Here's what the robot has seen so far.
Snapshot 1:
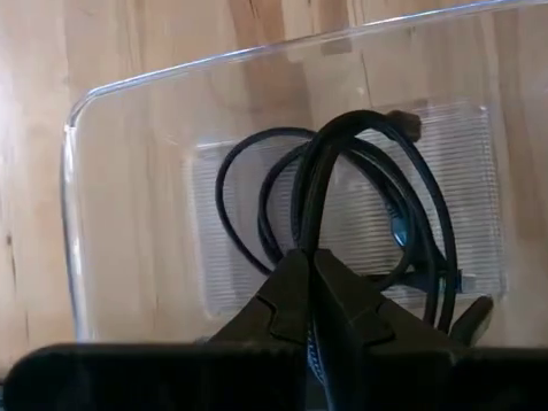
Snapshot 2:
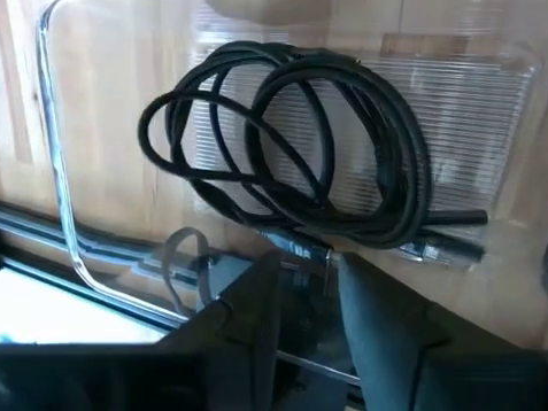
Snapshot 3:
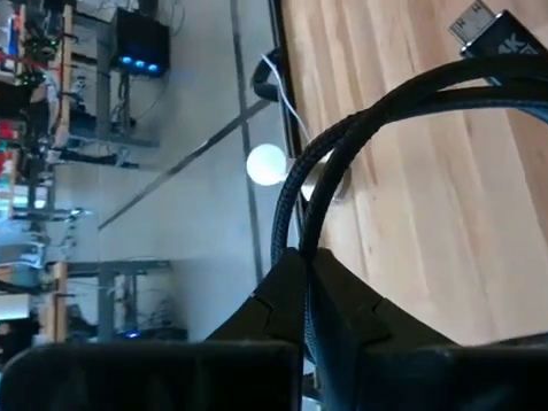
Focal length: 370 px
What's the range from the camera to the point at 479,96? About 95mm
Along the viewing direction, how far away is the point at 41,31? About 3448mm
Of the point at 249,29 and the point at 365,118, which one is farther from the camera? The point at 249,29
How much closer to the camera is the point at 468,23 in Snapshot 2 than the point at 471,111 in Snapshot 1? 46mm
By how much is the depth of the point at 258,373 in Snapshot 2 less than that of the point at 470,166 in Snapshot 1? 170mm
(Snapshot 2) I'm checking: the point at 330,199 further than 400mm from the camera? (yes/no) No
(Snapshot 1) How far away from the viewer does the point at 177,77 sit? About 282mm
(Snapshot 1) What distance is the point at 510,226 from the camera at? About 237mm
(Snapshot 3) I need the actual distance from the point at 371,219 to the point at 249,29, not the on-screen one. About 2365mm
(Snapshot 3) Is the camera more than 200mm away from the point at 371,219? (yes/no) Yes
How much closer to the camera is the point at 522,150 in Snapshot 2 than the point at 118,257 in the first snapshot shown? 85mm
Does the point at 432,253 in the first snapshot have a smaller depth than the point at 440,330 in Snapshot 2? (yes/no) No
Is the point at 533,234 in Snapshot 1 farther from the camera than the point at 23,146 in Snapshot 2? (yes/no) No
